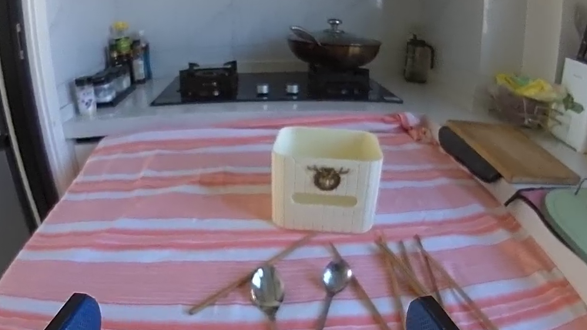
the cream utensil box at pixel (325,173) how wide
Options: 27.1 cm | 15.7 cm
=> 15.7 cm
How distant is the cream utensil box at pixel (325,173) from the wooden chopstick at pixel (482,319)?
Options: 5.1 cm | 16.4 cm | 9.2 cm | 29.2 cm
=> 29.2 cm
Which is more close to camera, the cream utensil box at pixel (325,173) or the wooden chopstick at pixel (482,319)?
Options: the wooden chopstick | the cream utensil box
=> the wooden chopstick
